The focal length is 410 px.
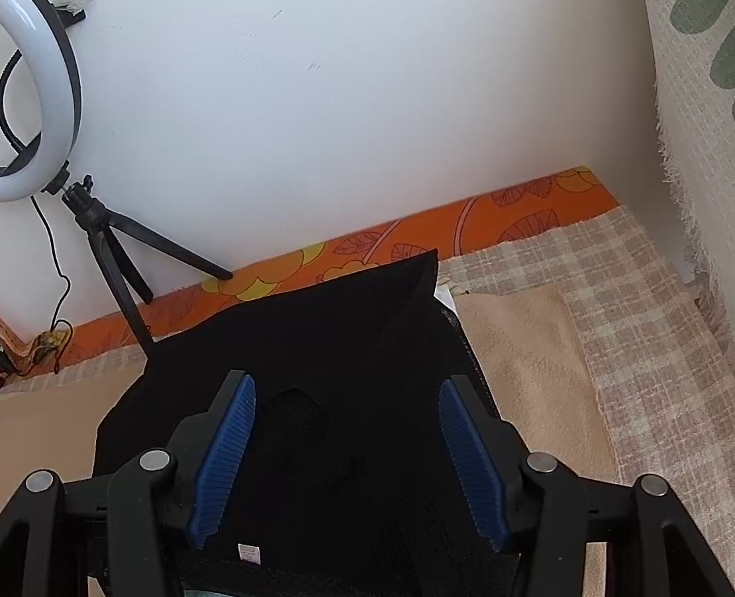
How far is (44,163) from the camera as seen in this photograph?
0.804 feet

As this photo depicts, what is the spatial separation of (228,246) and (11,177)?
0.252 m

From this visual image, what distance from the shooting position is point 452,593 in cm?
13.3

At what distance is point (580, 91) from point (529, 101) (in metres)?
0.058

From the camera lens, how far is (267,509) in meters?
0.178

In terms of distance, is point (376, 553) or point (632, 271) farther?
point (632, 271)

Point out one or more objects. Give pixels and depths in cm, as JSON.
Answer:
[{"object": "black garment", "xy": [333, 390], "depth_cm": 20.6}]

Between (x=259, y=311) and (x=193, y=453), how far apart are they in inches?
7.74

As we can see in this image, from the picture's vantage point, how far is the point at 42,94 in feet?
0.634

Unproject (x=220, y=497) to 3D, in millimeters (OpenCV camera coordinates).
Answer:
(-31, 44, 77)

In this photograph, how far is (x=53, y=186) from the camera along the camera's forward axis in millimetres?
280

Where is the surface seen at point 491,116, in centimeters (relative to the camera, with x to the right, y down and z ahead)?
(11.8, -16.8, 34.3)

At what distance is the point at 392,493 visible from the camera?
6.46 inches

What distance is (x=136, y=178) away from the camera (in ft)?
1.157

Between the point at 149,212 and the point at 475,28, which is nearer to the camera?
the point at 475,28

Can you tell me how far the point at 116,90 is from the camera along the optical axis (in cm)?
28.1

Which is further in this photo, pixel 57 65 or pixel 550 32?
pixel 550 32

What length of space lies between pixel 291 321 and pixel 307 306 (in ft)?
0.046
